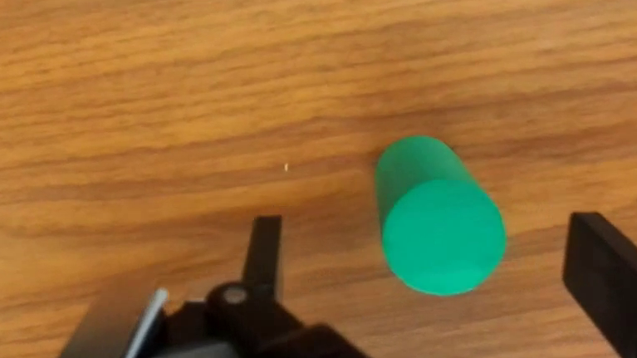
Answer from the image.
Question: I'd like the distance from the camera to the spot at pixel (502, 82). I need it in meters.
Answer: 0.202m

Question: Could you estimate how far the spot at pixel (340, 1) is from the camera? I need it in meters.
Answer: 0.199m

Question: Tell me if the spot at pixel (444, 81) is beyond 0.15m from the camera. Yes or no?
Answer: Yes

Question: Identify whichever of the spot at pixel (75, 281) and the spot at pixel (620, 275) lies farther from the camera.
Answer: The spot at pixel (75, 281)

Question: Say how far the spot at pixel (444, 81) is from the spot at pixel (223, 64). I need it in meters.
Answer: 0.075m

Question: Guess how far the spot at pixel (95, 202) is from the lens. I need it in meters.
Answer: 0.221m

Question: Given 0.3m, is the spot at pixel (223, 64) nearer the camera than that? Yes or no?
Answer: Yes

